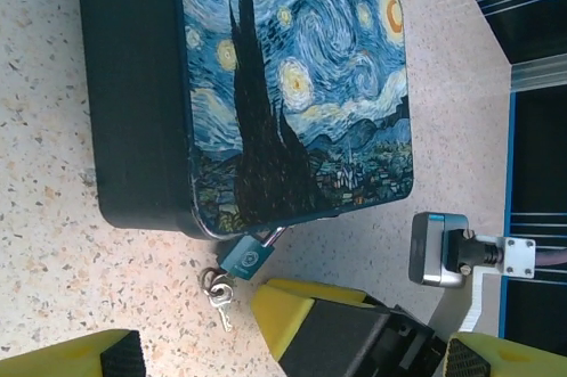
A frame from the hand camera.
### The painted box at pixel [297, 67]: offset from the fingertips, in the hand frame, in m? No need to be exact.
Right by 0.00 meters, up by 0.03 meters and forward by 0.13 meters

